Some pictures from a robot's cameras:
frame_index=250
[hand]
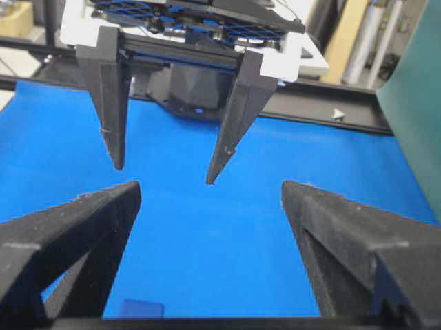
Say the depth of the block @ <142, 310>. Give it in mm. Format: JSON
{"result_mm": 414}

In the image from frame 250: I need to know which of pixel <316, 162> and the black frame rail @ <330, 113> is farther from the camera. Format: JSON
{"result": "black frame rail @ <330, 113>"}

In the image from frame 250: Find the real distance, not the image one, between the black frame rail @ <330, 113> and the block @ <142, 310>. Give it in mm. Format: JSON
{"result_mm": 603}

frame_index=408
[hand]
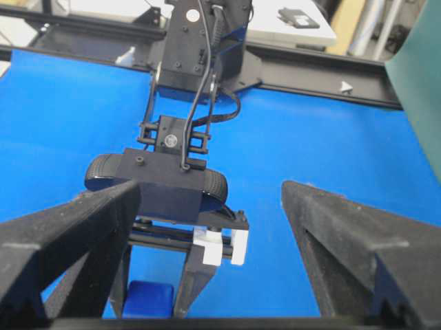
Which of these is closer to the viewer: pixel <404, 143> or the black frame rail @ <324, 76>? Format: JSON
{"result": "pixel <404, 143>"}

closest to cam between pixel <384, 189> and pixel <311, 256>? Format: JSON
{"result": "pixel <311, 256>"}

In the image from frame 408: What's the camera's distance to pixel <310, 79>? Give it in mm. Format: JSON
{"result_mm": 851}

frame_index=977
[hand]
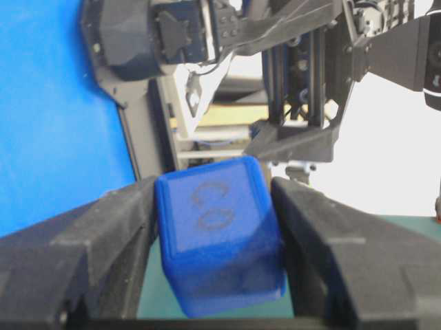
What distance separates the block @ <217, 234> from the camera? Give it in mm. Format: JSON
{"result_mm": 135}

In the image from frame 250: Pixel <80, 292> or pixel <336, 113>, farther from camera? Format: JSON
{"result": "pixel <336, 113>"}

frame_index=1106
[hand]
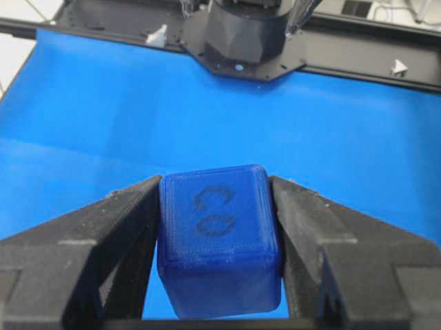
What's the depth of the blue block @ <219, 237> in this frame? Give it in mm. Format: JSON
{"result_mm": 131}

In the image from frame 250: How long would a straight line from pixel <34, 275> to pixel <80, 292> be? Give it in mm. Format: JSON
{"result_mm": 40}

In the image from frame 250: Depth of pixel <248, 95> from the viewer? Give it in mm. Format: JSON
{"result_mm": 251}

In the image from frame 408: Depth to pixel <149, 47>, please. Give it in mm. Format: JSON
{"result_mm": 854}

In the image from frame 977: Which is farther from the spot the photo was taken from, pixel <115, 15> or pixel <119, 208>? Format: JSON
{"result": "pixel <115, 15>"}

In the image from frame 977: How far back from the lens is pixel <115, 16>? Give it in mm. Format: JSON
{"result_mm": 619}

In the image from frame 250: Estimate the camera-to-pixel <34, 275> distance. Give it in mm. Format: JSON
{"result_mm": 82}

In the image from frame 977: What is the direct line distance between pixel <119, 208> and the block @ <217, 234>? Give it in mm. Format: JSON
{"result_mm": 33}

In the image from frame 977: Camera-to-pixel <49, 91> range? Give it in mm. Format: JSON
{"result_mm": 546}

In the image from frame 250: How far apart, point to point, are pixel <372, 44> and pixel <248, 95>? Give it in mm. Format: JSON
{"result_mm": 2557}

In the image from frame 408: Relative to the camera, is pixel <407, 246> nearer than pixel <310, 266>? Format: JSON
{"result": true}

